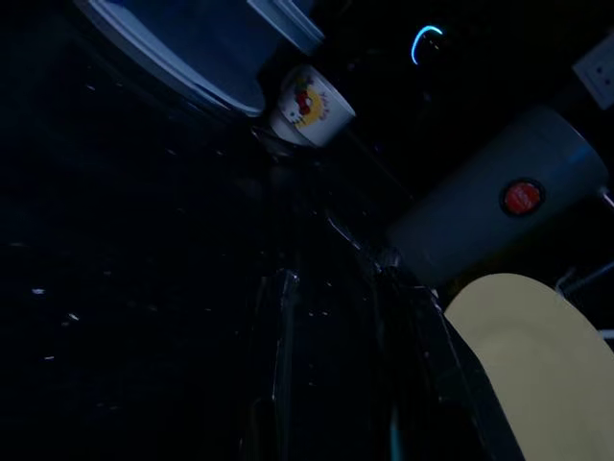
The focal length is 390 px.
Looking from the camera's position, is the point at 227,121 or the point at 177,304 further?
the point at 227,121

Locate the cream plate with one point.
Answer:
(517, 356)

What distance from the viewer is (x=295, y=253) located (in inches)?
11.62

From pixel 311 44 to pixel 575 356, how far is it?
343mm

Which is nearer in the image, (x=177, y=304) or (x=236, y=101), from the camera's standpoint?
(x=177, y=304)

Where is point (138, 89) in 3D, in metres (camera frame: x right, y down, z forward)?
(-0.140, -0.110, 0.313)

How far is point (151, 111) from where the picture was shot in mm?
299

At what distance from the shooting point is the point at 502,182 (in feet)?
1.532

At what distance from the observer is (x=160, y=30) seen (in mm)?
393

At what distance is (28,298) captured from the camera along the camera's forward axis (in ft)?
0.433

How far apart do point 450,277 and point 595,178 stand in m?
0.206

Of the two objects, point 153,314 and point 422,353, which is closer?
point 422,353

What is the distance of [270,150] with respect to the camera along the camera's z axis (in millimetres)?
431

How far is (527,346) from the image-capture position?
0.878 ft

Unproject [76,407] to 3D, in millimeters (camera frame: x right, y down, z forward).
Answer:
(-76, 59, 124)

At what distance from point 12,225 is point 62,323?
4.5cm

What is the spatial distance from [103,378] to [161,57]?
32.0cm

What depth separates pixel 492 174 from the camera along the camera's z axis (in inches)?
18.64
